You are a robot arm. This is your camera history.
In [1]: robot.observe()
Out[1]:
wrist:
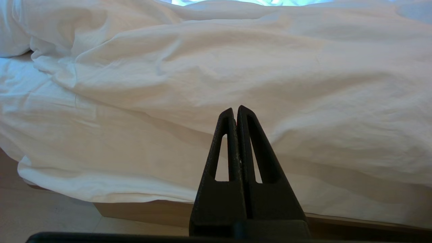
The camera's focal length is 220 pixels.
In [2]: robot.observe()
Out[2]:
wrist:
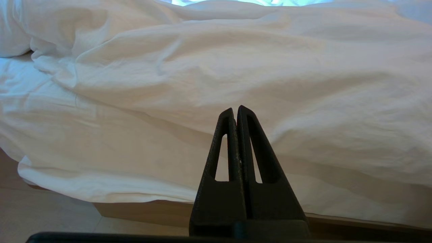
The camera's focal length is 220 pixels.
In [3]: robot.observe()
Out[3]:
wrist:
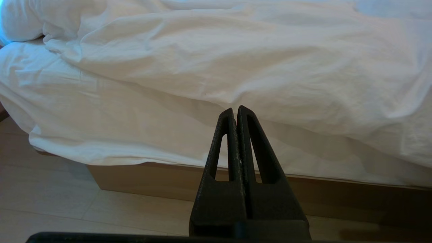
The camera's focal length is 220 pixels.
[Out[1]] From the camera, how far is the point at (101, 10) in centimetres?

Approximately 36.3 cm.

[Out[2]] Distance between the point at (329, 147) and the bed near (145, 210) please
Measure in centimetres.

Looks like 59.4 cm.

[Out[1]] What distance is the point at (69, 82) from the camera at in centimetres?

I'd say 37.7 cm.

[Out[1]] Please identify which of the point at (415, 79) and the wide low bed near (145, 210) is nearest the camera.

The point at (415, 79), by the look of it.

